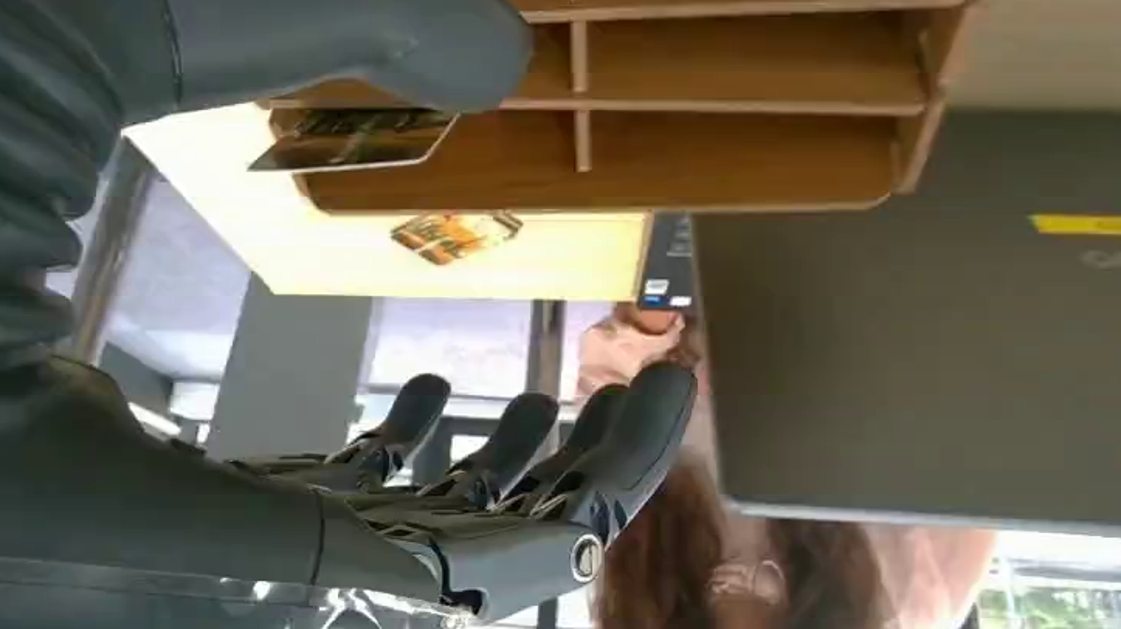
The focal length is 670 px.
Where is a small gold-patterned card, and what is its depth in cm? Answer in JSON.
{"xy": [455, 231], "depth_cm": 50.4}
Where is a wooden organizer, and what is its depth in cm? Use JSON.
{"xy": [741, 82], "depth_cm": 19.9}
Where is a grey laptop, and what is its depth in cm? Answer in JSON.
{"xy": [927, 316], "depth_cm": 23.7}
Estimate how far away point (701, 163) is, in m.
0.220
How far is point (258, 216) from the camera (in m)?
0.511
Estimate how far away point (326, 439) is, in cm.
100.3
